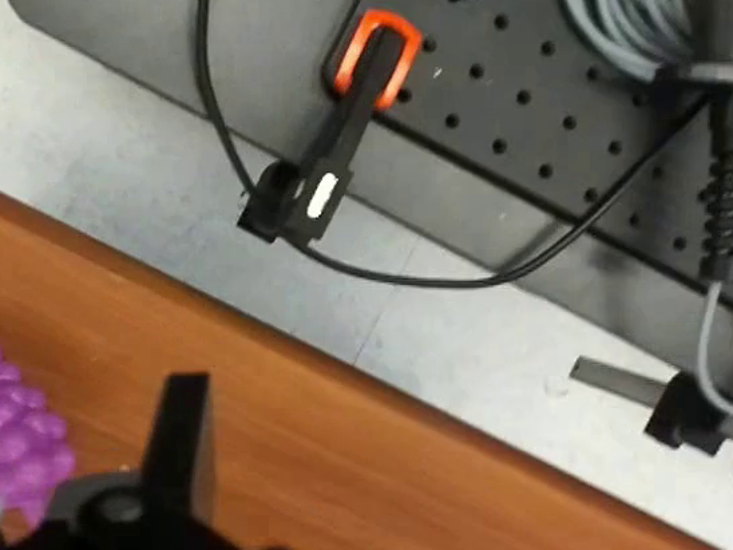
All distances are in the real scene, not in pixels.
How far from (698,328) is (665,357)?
0.152ft

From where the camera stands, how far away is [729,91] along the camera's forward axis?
16.97 inches

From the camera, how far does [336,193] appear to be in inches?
16.30

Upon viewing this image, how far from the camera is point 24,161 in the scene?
0.526 m

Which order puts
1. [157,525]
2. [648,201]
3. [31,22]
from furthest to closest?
[648,201] > [31,22] > [157,525]

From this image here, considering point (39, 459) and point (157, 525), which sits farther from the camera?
point (39, 459)

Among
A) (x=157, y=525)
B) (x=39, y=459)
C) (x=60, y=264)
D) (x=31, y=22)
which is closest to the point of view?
(x=157, y=525)

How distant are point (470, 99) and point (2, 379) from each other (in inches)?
9.36

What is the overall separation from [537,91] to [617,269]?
0.096 m

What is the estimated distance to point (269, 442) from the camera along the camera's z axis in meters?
0.405

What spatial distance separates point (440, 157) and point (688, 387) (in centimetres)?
19.4

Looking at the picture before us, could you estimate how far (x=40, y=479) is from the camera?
0.350 m

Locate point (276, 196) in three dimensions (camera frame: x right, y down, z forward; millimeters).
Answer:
(-41, -36, 445)

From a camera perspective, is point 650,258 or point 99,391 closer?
point 99,391

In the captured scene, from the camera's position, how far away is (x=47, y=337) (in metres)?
0.384

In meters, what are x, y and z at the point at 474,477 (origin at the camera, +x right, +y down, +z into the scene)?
(0.046, 0.087, 0.426)

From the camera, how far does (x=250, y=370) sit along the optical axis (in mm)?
402

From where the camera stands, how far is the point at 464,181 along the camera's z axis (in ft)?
1.521

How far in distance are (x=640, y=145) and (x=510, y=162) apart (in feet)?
0.212

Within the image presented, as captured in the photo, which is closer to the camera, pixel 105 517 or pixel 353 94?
pixel 105 517

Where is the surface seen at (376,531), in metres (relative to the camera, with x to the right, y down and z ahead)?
(0.004, 0.110, 0.418)

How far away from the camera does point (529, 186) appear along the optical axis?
0.461 m

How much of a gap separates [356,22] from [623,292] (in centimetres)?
18.3
